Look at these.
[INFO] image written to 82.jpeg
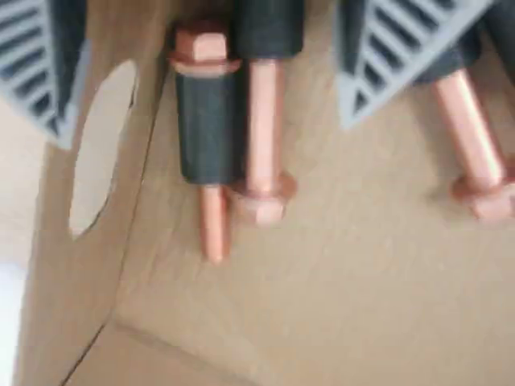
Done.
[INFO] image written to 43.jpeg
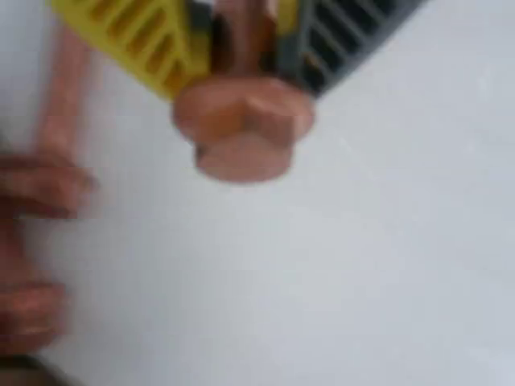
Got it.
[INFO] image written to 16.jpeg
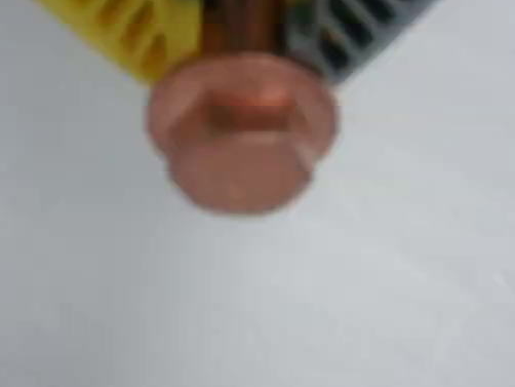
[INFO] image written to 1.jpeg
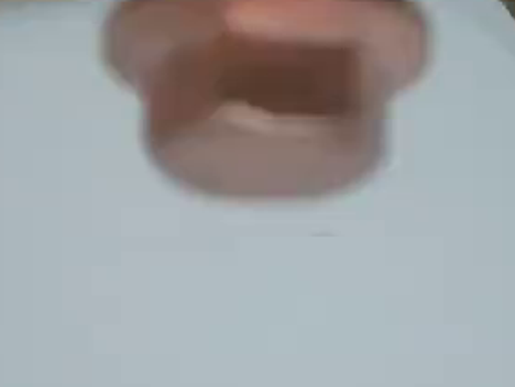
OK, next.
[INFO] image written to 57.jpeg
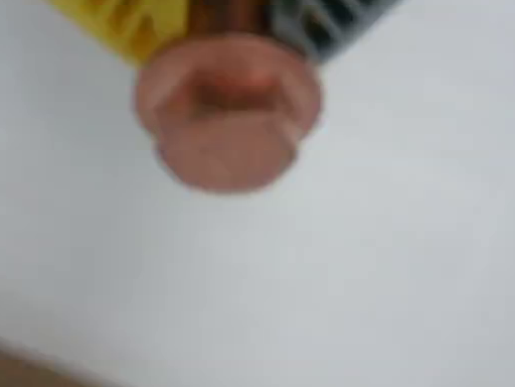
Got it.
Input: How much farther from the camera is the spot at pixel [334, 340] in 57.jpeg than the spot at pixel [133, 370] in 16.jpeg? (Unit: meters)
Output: 0.044 metres
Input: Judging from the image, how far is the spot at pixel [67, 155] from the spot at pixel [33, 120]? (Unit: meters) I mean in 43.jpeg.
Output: 0.021 metres
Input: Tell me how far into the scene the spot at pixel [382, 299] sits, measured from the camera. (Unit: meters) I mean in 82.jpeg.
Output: 0.148 metres
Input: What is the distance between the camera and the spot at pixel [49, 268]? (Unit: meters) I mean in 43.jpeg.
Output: 0.178 metres
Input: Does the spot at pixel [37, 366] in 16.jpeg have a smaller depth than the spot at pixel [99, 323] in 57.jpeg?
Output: yes
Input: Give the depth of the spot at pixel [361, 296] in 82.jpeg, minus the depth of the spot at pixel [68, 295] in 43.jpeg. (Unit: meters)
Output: -0.032 metres
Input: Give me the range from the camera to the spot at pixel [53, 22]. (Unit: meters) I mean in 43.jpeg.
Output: 0.158 metres
